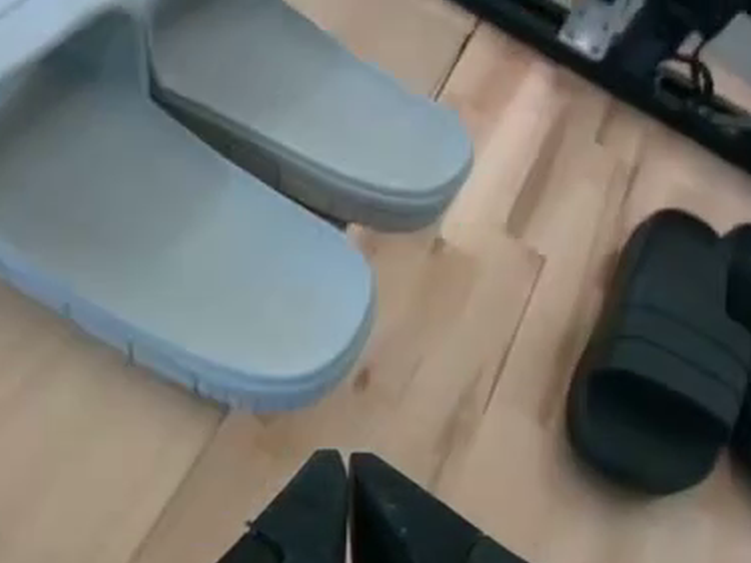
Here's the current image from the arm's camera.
> Width of the slanted black slide at pixel x=663, y=369 please. (Unit: centimetres) Use a full sentence.
The estimated width of the slanted black slide at pixel x=663, y=369 is 11.6 centimetres.
> Say the depth of the slanted black slide at pixel x=663, y=369. (Unit: centimetres) Use a full sentence.
Seen from the camera, the slanted black slide at pixel x=663, y=369 lies at a depth of 47.0 centimetres.
